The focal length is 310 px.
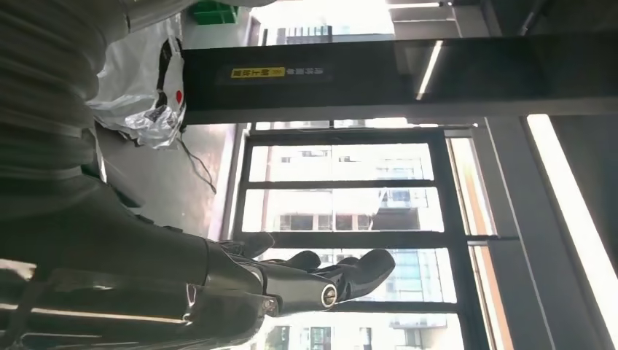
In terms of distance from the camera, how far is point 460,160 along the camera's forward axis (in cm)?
317.4

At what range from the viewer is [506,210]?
2.794 metres

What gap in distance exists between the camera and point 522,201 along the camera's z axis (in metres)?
2.634

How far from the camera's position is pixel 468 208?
116.12 inches

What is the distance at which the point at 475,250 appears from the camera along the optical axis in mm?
2765

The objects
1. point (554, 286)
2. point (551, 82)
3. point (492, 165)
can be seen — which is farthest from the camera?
point (492, 165)

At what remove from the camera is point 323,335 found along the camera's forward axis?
2.626 meters

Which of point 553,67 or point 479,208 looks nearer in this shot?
point 553,67

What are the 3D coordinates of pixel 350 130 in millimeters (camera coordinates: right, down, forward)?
(462, -528, 3386)

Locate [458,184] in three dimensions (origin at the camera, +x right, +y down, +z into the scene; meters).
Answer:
(1.478, 0.056, 3.064)

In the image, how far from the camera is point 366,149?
10.758 feet

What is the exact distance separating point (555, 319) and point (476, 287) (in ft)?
1.746

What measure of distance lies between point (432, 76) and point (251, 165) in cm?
297.7

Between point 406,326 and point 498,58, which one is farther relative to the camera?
point 406,326

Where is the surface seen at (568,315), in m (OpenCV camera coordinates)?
(1.852, 0.971, 2.213)

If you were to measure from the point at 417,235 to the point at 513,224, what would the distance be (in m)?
0.826

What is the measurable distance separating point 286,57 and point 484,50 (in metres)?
0.331

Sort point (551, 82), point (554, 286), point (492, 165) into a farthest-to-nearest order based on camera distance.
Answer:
point (492, 165) > point (554, 286) > point (551, 82)

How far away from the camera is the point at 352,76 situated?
0.519m

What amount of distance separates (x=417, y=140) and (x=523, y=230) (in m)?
1.254

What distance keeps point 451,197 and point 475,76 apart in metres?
2.699

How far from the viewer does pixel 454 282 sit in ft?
8.629

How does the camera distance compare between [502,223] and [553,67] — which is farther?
[502,223]
